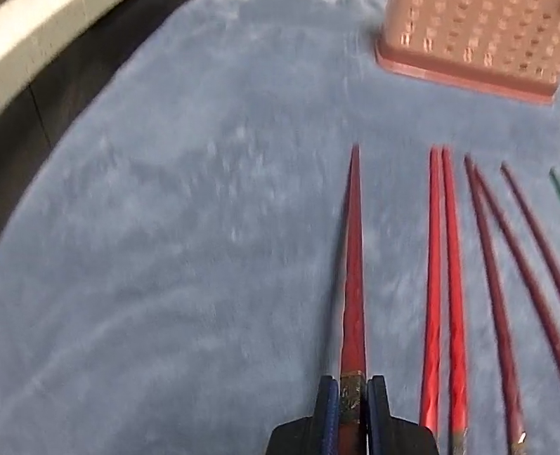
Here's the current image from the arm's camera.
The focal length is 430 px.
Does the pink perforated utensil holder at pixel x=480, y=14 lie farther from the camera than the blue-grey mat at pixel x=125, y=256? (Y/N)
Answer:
Y
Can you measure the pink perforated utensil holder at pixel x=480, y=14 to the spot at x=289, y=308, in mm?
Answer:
286 millimetres
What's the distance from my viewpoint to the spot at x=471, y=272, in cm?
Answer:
23.1 centimetres
